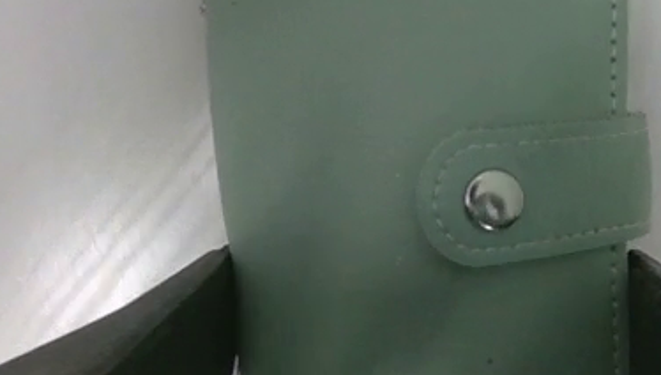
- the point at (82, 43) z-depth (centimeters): 15.4
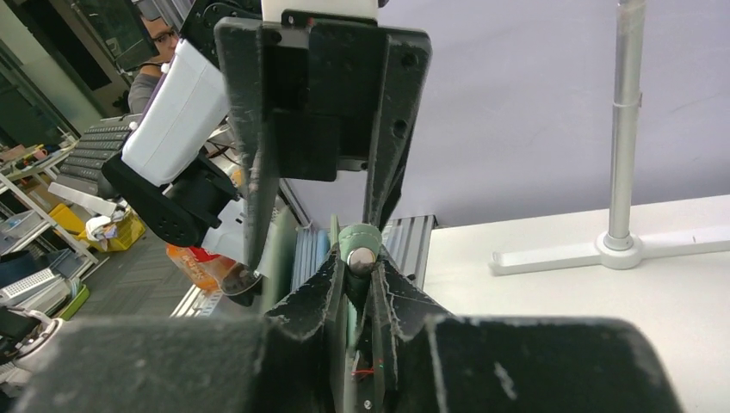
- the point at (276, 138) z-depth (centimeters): 22.1
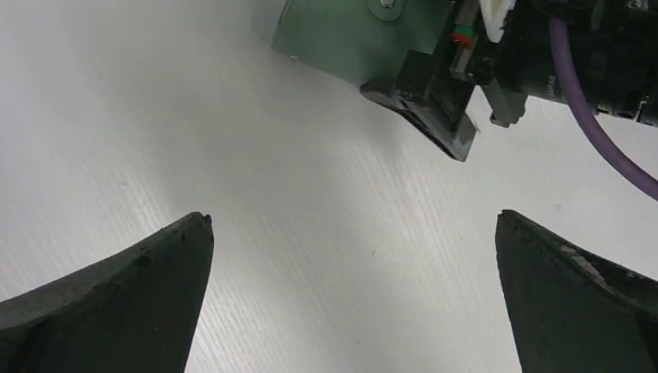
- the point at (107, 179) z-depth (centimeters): 28.9
